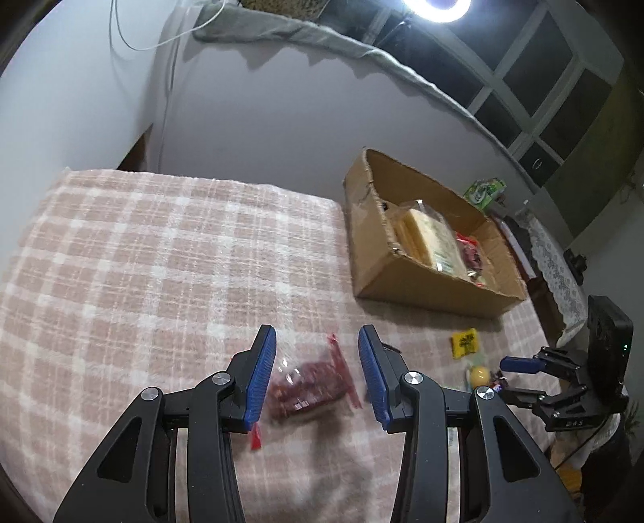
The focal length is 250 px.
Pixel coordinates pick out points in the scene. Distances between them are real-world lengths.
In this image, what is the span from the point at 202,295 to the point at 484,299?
10.53 inches

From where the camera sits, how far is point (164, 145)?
20.57 inches

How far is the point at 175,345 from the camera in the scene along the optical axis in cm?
13.3

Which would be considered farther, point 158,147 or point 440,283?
point 158,147

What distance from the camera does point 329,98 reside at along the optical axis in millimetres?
518

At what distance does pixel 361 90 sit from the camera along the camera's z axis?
19.84 inches

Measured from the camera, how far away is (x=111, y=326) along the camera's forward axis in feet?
0.385

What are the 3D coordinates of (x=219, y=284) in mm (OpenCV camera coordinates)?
(-71, 12, 170)

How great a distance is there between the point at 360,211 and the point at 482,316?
221 millimetres

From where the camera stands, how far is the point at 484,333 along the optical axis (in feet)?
0.874

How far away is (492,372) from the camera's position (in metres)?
0.232

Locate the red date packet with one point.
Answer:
(310, 388)

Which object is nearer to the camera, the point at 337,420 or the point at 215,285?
the point at 337,420

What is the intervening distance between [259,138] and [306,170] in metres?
0.175

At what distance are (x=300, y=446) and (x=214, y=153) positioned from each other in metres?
0.682

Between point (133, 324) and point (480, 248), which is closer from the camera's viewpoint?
point (133, 324)

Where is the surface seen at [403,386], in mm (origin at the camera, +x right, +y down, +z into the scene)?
(29, 40, 74)

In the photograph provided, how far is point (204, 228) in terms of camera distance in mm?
191
